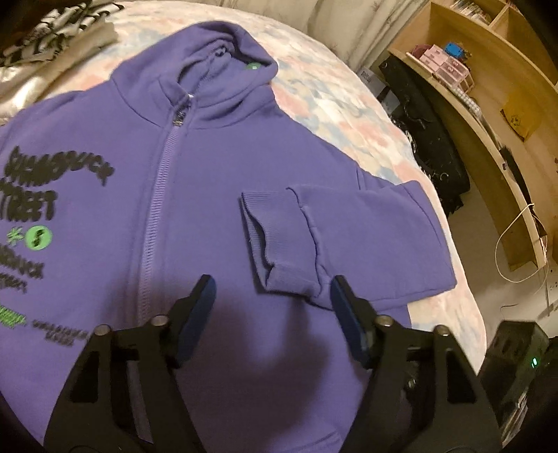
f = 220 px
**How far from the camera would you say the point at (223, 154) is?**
7.9 inches

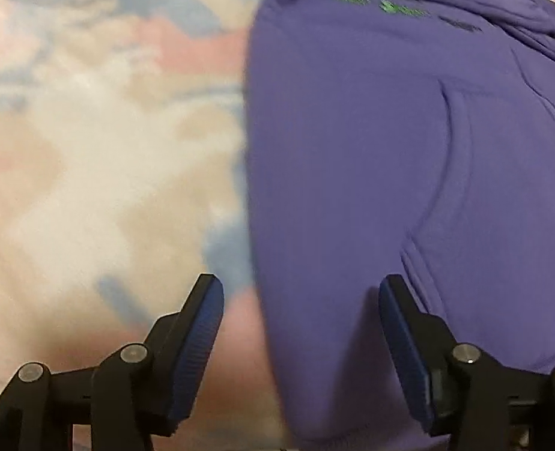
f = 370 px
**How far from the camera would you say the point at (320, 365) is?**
5.2 inches

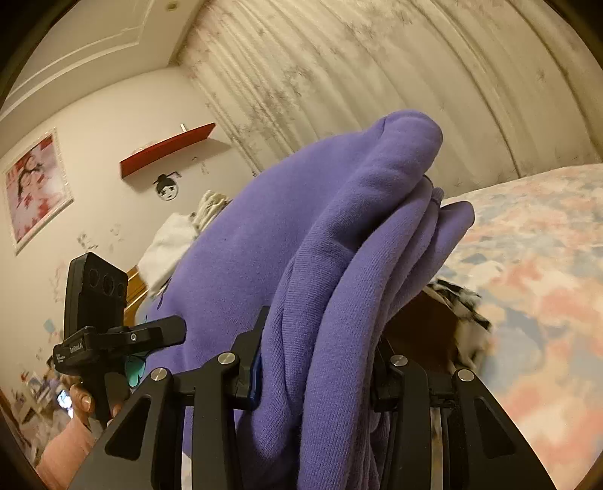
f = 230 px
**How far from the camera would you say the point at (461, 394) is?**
2.1 inches

